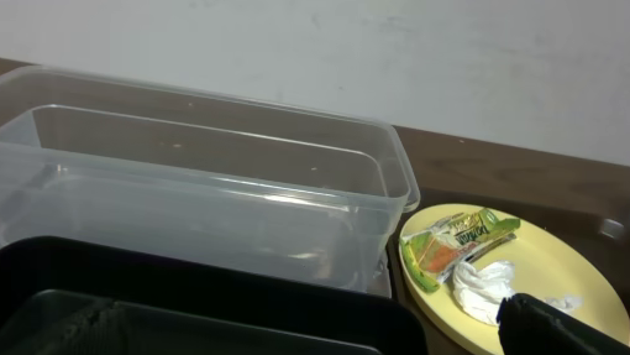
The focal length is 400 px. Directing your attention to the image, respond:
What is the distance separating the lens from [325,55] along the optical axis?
1.885ft

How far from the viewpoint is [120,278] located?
10.71 inches

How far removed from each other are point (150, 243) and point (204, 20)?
37.2cm

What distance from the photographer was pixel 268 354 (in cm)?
26.5

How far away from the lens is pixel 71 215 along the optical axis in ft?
0.944

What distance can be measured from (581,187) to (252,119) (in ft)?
1.537

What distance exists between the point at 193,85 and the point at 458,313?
1.582 feet

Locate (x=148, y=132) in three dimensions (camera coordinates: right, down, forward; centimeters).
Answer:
(-16.4, -4.4, 39.2)

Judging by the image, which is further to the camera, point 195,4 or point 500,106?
point 500,106

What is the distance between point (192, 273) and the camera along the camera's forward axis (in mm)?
268

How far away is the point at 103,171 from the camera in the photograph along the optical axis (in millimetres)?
254

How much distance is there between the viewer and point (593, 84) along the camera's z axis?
1.901 feet

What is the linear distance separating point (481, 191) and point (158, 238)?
38.0 cm

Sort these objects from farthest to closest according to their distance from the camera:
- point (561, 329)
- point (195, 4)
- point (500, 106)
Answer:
1. point (500, 106)
2. point (195, 4)
3. point (561, 329)

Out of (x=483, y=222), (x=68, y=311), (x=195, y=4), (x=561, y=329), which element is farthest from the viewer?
(x=195, y=4)

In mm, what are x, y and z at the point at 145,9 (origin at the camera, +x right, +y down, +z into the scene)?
(-237, -235, 553)

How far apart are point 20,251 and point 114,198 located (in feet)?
0.217

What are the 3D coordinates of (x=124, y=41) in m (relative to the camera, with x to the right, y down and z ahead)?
(-0.278, -0.198, 0.577)

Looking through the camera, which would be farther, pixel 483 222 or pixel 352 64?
pixel 352 64

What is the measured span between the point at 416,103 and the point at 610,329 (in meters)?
0.378

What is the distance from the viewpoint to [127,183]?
10.18 inches

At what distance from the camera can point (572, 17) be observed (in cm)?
53.5

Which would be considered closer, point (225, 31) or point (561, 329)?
point (561, 329)
